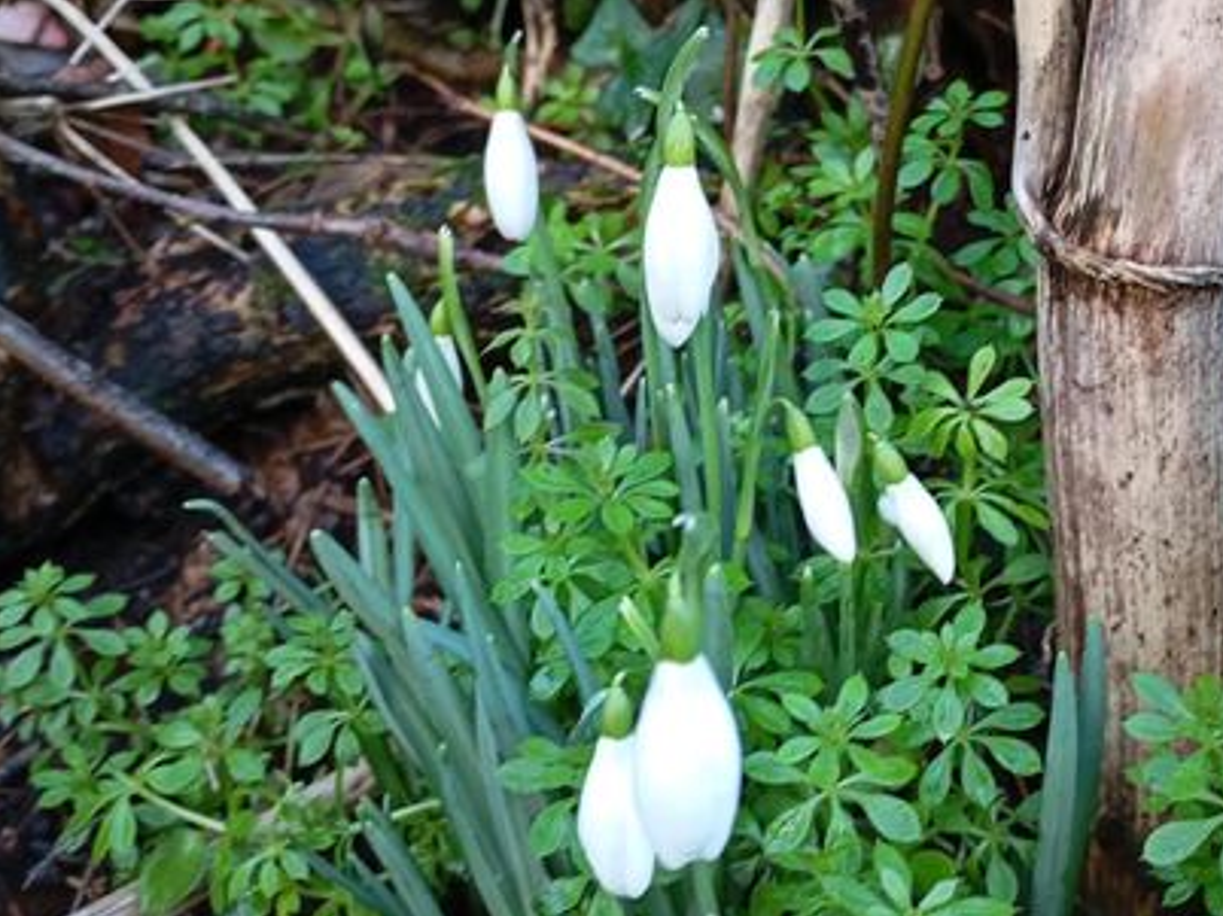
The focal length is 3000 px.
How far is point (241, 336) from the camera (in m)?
0.529
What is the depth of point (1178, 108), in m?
0.355
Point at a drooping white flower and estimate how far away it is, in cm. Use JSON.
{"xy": [679, 241], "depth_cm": 35.5}
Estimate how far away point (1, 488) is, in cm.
50.9
